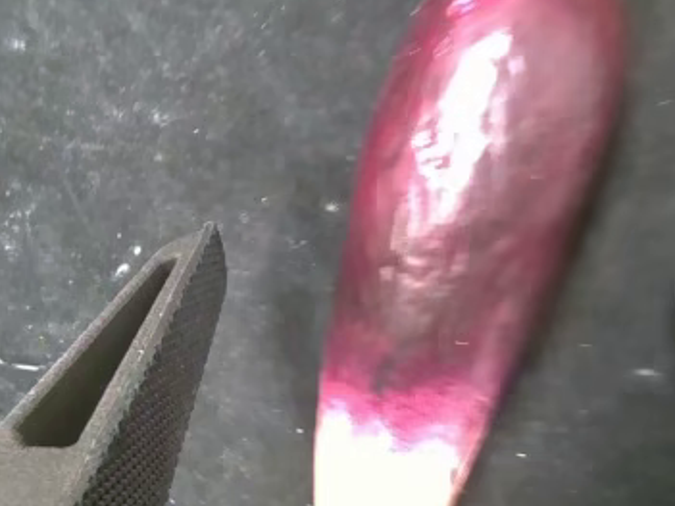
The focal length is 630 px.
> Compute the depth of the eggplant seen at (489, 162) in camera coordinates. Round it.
Its depth is about 0.11 m.
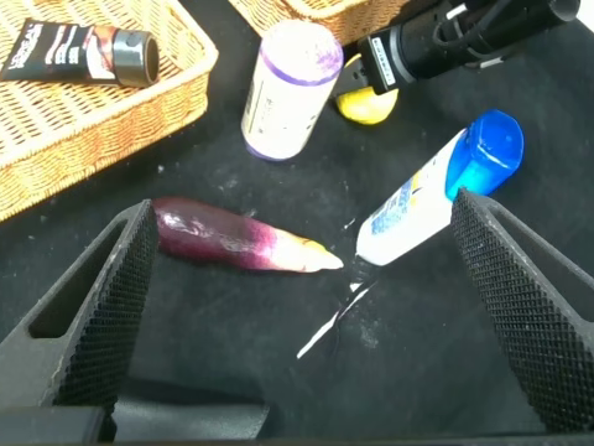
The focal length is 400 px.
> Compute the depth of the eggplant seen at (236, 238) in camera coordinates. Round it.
Its depth is about 0.31 m.
